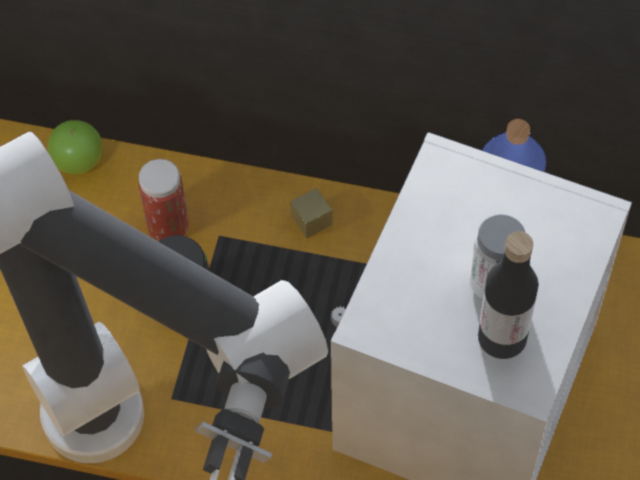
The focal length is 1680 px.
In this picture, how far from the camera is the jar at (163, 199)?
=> 2.39 metres
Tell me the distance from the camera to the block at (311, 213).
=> 2.47 metres
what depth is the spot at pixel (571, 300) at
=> 2.06 metres
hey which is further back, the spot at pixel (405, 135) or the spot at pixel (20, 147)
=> The spot at pixel (405, 135)
